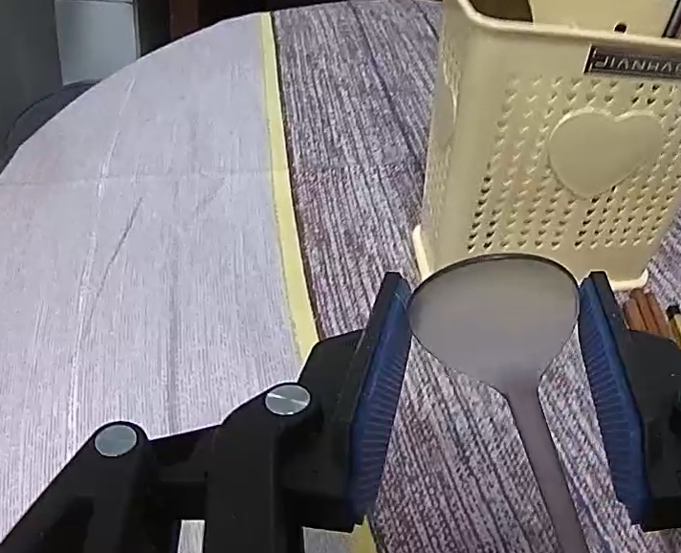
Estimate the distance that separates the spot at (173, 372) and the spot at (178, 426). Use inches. roughly 1.1 in
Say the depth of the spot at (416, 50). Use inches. roughly 19.9 in
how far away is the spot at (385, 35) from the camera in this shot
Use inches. roughly 20.4 in
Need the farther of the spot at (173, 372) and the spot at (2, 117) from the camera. the spot at (2, 117)
